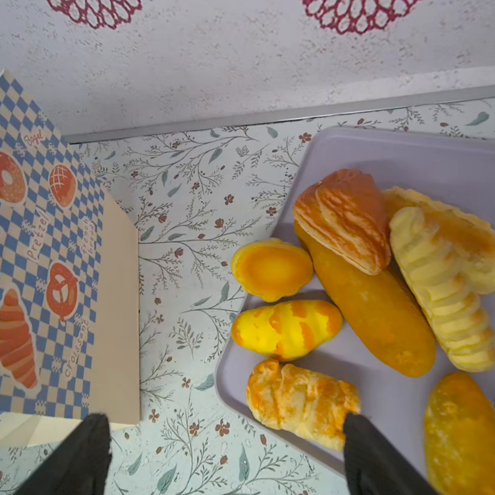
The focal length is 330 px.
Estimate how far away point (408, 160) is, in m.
0.424
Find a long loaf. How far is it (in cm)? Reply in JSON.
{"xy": [370, 306], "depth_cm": 31.6}
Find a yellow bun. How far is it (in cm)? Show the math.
Position in the image: (286, 328)
Edge pixels: (236, 342), (343, 319)
Apparent span = sqrt((343 - 236)^2 + (342 - 319)^2) = 109 px
True span ≈ 12.1 cm
Distance from the camera = focal length * true span / apparent span = 330 * 12.1 / 109 = 36.6 cm
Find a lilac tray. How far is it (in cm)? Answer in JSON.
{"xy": [473, 164], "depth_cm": 39.1}
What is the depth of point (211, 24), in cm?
48.0
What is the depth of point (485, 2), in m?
0.381
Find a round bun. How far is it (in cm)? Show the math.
Position in the image: (270, 268)
Edge pixels: (238, 282), (309, 255)
Apparent span = sqrt((309 - 238)^2 + (282 - 255)^2) = 76 px
True span ≈ 8.6 cm
Distance from the camera = focal length * true span / apparent span = 330 * 8.6 / 76 = 37.3 cm
